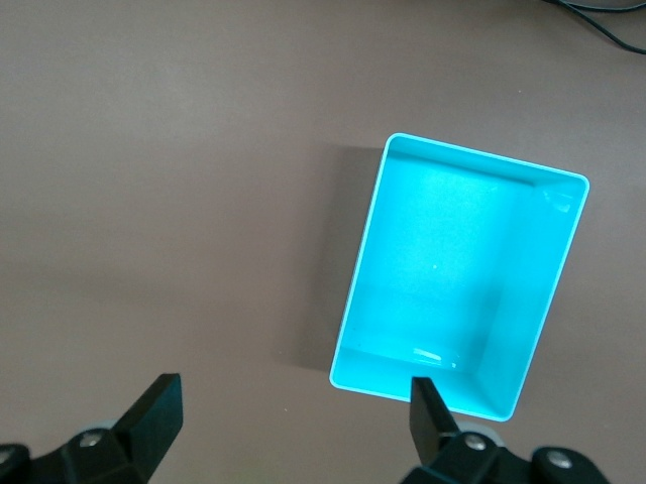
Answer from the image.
The turquoise bin near (x=454, y=273) lies at a distance from pixel (x=133, y=338) of about 19.5 inches.
How much farther pixel (x=34, y=429) is than pixel (x=540, y=298) from the camera: 5.5 inches.
Pixel (x=170, y=120) and pixel (x=34, y=429) sit about 21.4 inches from each other.
The Euclidean distance from pixel (x=540, y=298) to pixel (x=148, y=58) measures 23.8 inches.
Along the camera's viewing axis, the turquoise bin near (x=454, y=273) is 22.3 inches out.
The straight-line distance between pixel (x=191, y=70) and pixel (x=57, y=377) is 20.3 inches.
